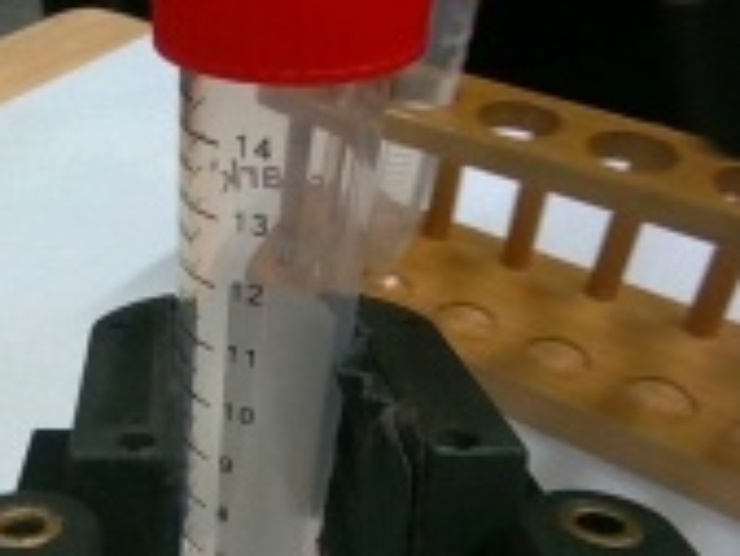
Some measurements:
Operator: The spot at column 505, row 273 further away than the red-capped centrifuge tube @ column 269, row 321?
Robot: yes
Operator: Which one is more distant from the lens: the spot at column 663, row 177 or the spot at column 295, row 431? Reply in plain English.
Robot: It would be the spot at column 663, row 177.
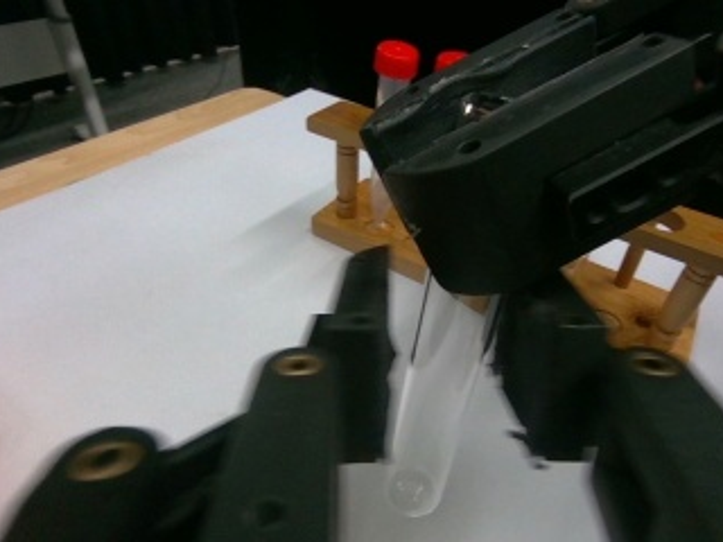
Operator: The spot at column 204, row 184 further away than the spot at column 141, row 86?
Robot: no
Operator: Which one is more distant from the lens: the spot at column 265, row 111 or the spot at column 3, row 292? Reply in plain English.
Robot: It would be the spot at column 265, row 111.
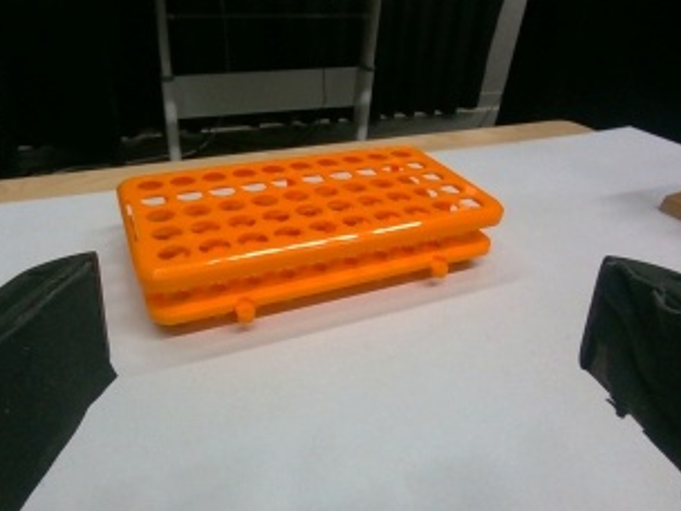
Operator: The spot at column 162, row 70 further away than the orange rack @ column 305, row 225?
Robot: yes
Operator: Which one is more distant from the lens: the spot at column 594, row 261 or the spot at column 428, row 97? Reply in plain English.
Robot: It would be the spot at column 428, row 97.
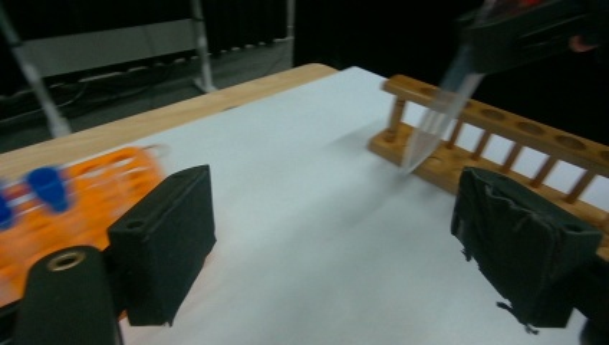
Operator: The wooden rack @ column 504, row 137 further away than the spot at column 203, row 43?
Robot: no
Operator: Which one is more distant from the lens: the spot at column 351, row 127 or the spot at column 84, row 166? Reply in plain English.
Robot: It would be the spot at column 351, row 127.
